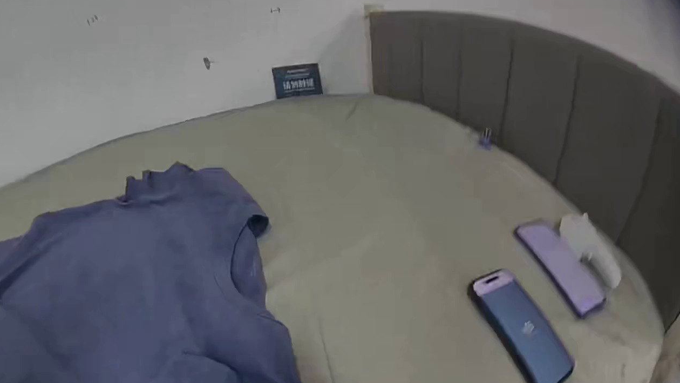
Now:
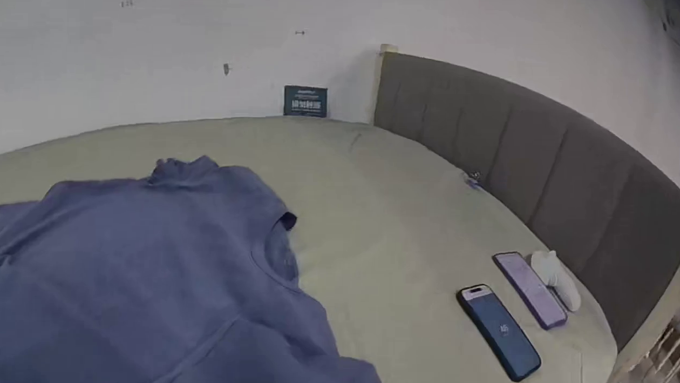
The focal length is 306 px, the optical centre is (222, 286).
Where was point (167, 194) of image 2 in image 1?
[139, 212]
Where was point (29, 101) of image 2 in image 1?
[20, 131]
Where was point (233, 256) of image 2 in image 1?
[194, 277]
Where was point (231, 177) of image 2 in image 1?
[200, 183]
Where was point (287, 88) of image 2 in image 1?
[275, 71]
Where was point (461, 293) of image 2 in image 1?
[472, 286]
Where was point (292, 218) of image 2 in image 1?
[263, 221]
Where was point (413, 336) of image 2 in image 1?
[406, 353]
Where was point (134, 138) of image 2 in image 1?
[122, 151]
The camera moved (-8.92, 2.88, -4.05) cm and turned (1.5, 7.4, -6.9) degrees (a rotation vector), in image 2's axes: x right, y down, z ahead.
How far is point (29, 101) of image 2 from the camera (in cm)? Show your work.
Match in image 1: (20, 131)
Lens distortion: too large to triangulate
Estimated depth ≈ 88.7 cm
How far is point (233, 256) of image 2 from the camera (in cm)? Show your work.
Match in image 1: (194, 277)
Lens distortion: small
Corrected for the turn = (194, 277) rotated by (-1.5, -7.4, 6.9) degrees = (154, 279)
Parallax in x = 154 - 233 = -79 px
Pixels from centre = 154 - 222 = -68 px
Depth = (focal length * move right - pixels from centre * move ahead) / parallax = (306 * (-8.92) - (-68) * (-4.05)) / (-79) = (-2729.52 - 275.4) / (-79) = -3004.92 / (-79) = 38.0 cm
